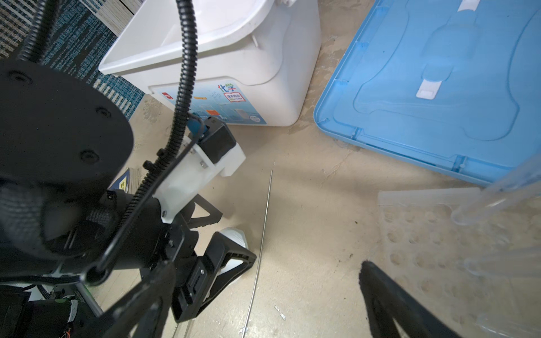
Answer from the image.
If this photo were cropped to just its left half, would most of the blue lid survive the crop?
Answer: No.
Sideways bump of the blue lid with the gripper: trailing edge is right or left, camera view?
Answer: Left.
